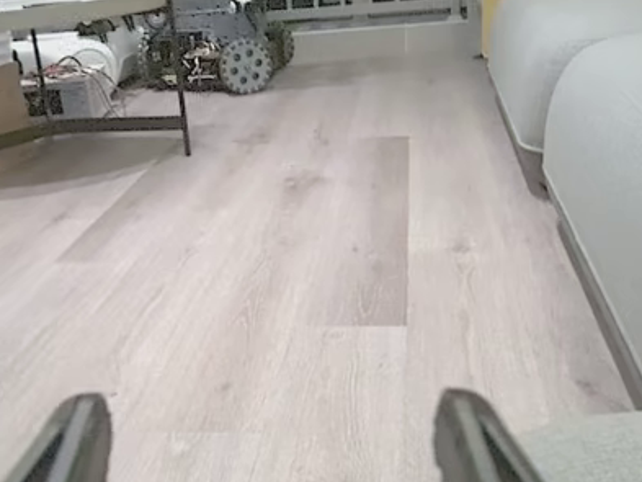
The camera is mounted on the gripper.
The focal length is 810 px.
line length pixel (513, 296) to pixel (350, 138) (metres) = 1.2
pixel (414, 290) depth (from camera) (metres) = 1.4
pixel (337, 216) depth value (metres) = 1.8
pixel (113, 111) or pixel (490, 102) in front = pixel (490, 102)
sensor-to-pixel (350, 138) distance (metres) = 2.4
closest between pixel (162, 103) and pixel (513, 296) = pixel (513, 296)
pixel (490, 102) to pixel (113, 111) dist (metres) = 1.4
